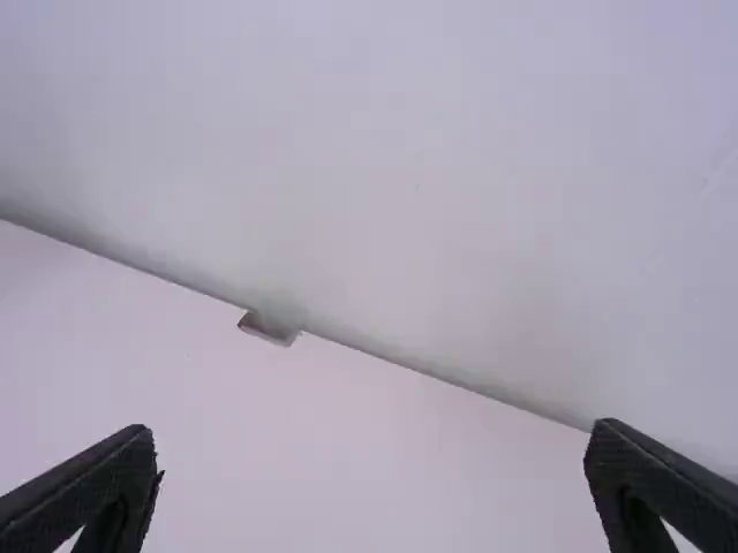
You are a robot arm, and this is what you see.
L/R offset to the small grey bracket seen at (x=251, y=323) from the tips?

left: 13.7 centimeters

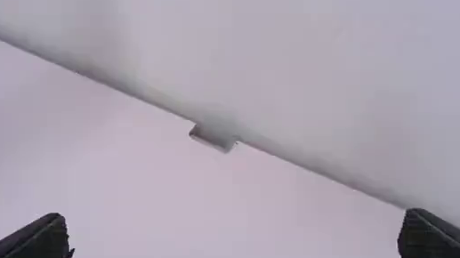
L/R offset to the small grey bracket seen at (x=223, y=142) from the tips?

left: 1.6 centimeters

